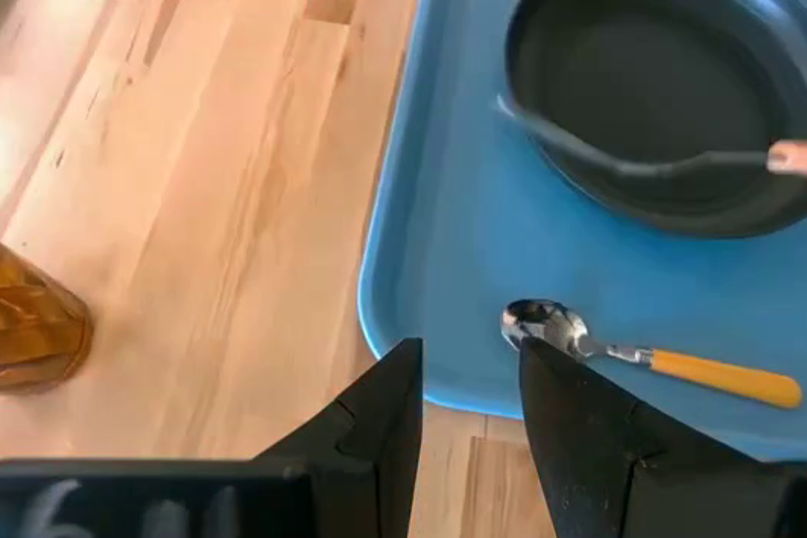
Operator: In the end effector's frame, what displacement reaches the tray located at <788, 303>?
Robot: 23.1 cm to the right, 7.5 cm down, 21.0 cm forward.
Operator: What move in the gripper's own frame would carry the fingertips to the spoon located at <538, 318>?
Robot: 5.4 cm to the right, 7.0 cm down, 17.5 cm forward.
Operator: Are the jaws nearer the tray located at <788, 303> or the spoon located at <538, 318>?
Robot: The spoon.
